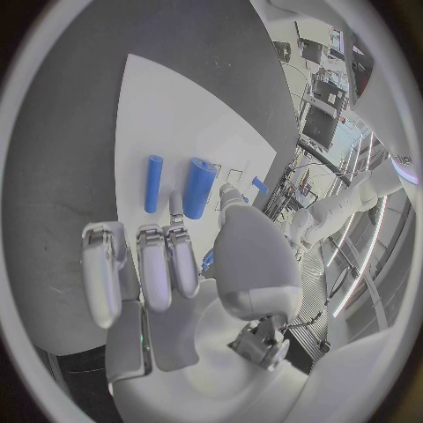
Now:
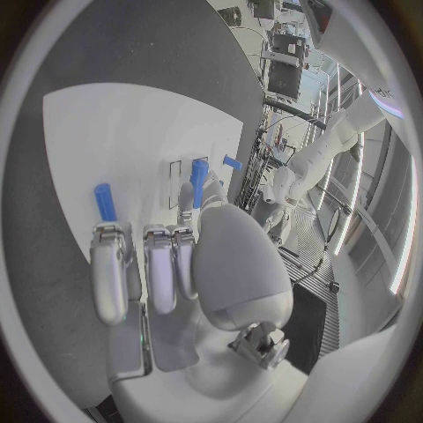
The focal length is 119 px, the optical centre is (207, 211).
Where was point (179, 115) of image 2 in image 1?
[230, 126]
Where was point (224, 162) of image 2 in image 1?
[253, 182]
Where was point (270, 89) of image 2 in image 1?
[304, 132]
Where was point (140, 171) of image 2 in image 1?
[190, 156]
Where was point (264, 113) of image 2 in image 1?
[296, 153]
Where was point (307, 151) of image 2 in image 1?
[329, 201]
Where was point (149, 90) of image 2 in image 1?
[215, 95]
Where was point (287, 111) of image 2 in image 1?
[317, 158]
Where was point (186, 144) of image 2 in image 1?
[229, 152]
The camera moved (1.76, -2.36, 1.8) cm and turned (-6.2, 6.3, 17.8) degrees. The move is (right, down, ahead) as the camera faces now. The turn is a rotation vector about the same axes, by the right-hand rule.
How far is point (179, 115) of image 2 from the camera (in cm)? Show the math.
In image 1: (230, 126)
Lens distortion: too large to triangulate
Depth by eye ≈ 12.4 cm
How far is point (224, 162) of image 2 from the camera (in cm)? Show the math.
In image 1: (253, 182)
Lens distortion: too large to triangulate
Depth by eye ≈ 26.5 cm
